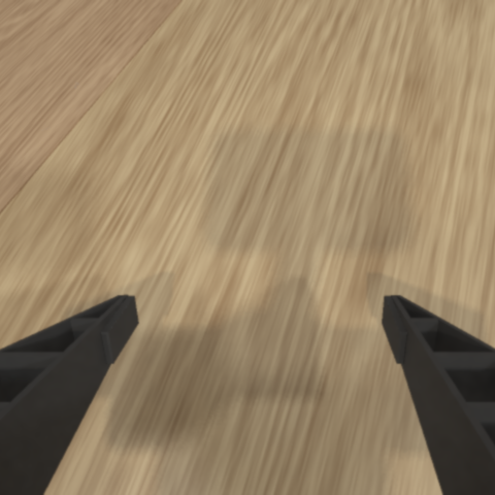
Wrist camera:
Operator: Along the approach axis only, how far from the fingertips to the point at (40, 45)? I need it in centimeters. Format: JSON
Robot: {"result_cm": 15.2}
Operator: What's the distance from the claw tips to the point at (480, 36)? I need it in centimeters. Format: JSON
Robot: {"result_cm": 21.3}
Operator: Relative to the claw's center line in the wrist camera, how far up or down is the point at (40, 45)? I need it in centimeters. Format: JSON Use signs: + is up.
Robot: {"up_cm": 8.6}
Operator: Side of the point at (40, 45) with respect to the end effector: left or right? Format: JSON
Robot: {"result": "left"}
